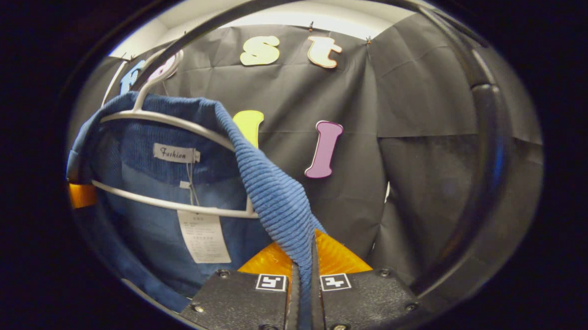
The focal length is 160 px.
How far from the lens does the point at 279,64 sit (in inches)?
22.72

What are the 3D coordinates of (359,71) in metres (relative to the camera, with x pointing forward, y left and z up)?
(0.639, -0.328, 0.558)

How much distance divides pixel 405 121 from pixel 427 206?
39.4cm

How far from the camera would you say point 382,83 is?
1.961 feet

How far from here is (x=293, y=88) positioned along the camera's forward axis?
1.975 feet

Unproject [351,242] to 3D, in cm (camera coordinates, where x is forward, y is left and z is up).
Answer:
(72.7, -30.9, -48.1)

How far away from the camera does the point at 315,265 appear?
0.244ft

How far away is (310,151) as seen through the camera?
0.66 meters

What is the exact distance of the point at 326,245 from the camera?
0.10m

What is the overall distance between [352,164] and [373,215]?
1.091ft

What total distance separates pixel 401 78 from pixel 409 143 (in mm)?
333

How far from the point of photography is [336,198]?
0.73m

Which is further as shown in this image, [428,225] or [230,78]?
[230,78]

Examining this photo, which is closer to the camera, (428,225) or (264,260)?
(264,260)

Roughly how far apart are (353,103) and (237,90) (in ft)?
1.75

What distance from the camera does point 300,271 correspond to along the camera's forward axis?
72 millimetres

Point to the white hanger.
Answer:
[172, 204]

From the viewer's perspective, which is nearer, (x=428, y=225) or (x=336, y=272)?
(x=336, y=272)
